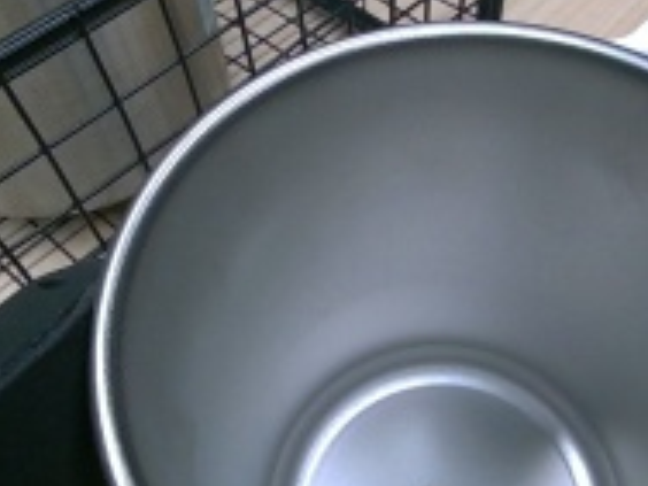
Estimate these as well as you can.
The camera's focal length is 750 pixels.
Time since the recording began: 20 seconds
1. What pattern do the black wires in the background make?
A criss-cross grid
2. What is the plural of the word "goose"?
Geese
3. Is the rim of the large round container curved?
Yes, it's curved.
4. I need the actual distance from the point at (525, 411) to the steel cup at (501, 356), not the on-screen one. Measure in cm.
About 1.0 cm.
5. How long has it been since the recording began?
It has been 20 seconds since the recording began.
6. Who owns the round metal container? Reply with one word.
Unknown
7. What's the z-distance of the steel cup at (501, 356) from the camera, in cm?
Roughly 11.8 cm.
